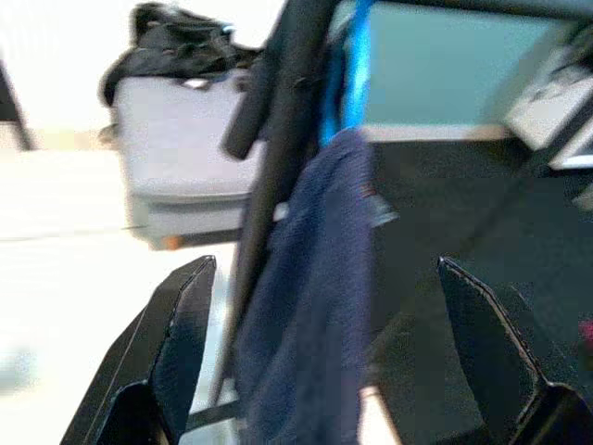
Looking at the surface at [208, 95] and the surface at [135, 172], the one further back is the surface at [208, 95].
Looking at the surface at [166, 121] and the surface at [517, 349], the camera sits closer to the surface at [517, 349].
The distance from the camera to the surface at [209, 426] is 751 mm.
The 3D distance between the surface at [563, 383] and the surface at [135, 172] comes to 758 mm.
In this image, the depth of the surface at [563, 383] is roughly 65 mm.
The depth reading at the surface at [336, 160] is 127 mm.
